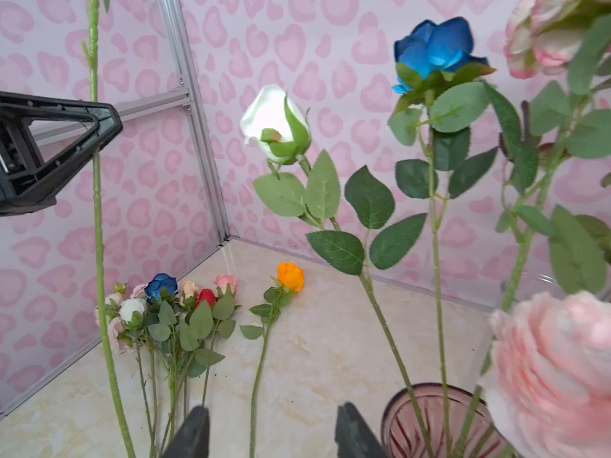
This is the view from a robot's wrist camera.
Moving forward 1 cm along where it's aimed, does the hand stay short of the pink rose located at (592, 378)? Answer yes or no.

Yes.

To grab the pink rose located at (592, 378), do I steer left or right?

Right.

